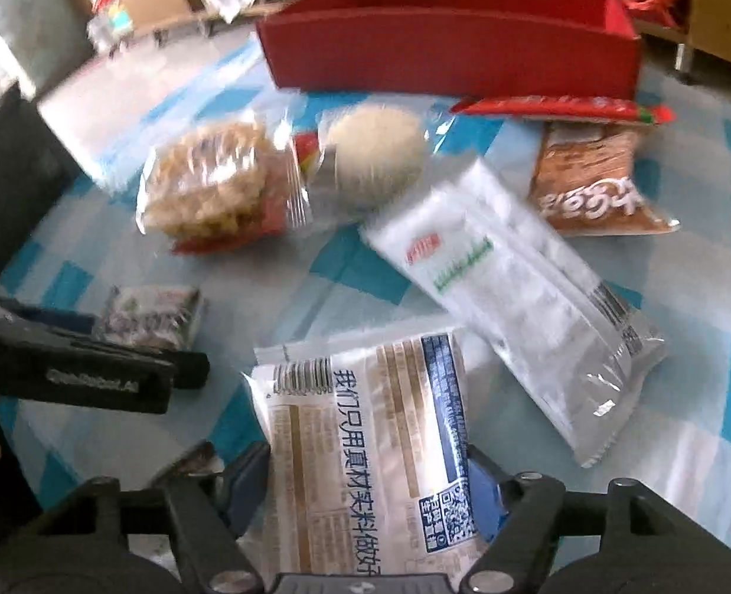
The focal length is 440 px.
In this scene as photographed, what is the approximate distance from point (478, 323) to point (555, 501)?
98 millimetres

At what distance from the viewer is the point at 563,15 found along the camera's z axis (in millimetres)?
321

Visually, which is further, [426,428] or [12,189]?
[12,189]

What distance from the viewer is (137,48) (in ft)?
5.435

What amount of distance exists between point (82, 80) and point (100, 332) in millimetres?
2269

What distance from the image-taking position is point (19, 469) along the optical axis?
0.212 metres

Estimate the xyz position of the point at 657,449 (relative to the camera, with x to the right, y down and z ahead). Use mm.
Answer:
(122, 59, 145)

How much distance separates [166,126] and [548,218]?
0.352 m

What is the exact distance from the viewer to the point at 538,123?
26.4 centimetres

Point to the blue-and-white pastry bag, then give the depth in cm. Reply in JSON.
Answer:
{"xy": [374, 453], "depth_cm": 13.1}

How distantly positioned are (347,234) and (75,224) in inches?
10.32

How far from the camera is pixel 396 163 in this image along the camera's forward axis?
211 mm

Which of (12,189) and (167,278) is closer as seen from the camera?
(167,278)

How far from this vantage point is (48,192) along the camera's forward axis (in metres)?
0.361

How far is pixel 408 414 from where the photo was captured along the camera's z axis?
0.448ft

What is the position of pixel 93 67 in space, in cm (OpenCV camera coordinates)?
(-141.1, -126.7, 177.2)

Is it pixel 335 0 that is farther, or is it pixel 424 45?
pixel 335 0

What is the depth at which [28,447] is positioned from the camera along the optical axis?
0.718ft
